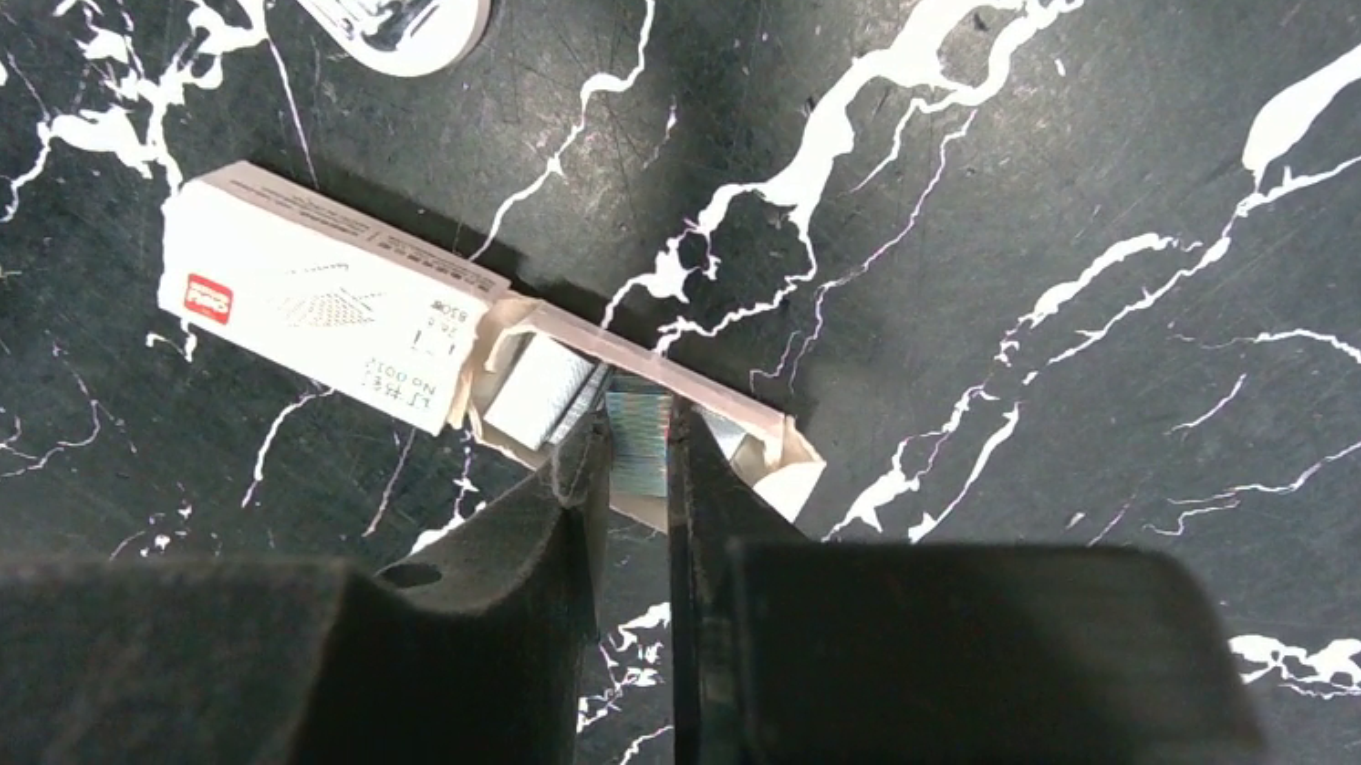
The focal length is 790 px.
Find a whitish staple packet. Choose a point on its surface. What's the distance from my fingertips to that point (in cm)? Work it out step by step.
Where the fingertips would meet: pixel (638, 428), depth ~ 14.9 cm
Whitish staple packet: pixel (374, 313), depth ~ 13.8 cm
Forward = object depth - fingertip depth = 13.8 - 14.9 = -1.1 cm
Right of the fingertips ~ -4.5 cm
Down from the fingertips ~ -2.1 cm
Distance = sqrt(forward**2 + right**2 + down**2) = sqrt((-1.1)**2 + (-4.5)**2 + (-2.1)**2) = 5.1 cm
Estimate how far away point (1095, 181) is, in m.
0.135
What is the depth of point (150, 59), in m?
0.141
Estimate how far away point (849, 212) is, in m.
0.141
